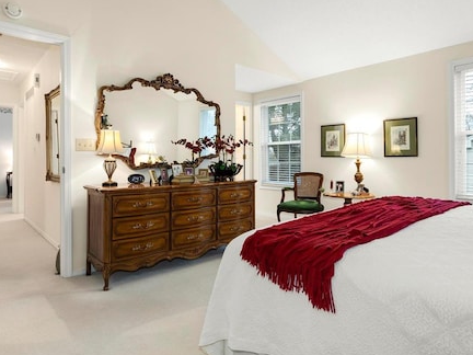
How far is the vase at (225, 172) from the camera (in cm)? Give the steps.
Opposite edges: (208, 168), (243, 166)
Actual size ~ 38.4 cm
Apparent size = sqrt((243 - 208)**2 + (168 - 166)**2) = 35 px
Focal length ~ 350 px
Distance from the camera = focal length * actual size / apparent size = 350 * 38.4 / 35 = 384.0 cm
